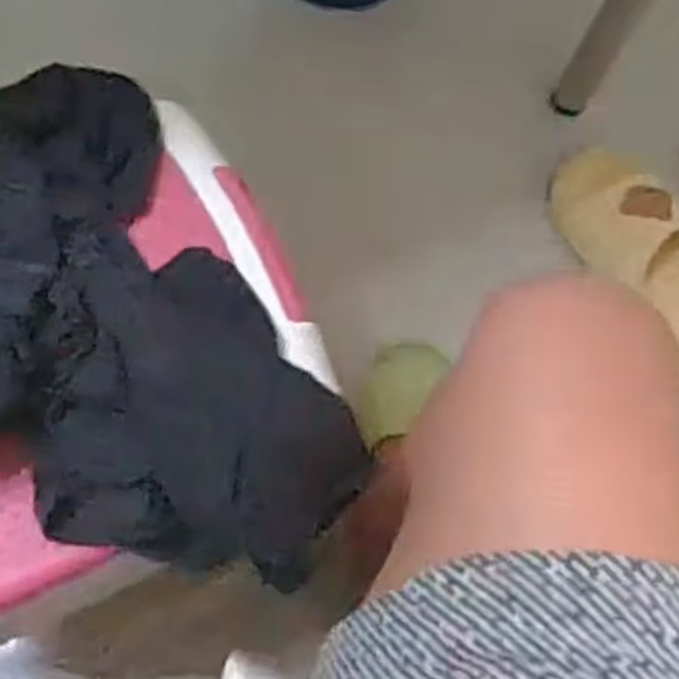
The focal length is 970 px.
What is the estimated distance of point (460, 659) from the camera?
1.476 feet

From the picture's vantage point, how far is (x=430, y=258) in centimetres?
139.1

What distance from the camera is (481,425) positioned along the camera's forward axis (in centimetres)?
51.0

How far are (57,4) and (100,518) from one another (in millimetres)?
1056

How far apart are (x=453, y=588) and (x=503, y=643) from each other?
0.034m

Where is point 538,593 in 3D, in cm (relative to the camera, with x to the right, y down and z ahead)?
(8.4, 10.8, 44.5)

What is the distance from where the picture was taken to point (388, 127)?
1364 millimetres

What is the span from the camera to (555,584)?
1.456ft

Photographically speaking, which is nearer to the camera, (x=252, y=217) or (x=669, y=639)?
(x=669, y=639)

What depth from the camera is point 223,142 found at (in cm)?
140.5

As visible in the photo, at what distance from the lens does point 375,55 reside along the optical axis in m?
1.335

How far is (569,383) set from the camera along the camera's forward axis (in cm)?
49.4

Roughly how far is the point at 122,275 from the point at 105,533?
0.400 ft

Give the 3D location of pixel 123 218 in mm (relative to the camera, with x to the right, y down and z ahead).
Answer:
(-114, -64, 501)

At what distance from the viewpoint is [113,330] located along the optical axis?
0.449m

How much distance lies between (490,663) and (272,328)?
18.4cm

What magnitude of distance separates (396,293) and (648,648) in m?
1.003

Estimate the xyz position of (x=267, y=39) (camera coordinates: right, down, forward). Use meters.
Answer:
(-0.106, -0.436, 1.364)

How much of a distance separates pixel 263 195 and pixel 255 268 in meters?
0.931
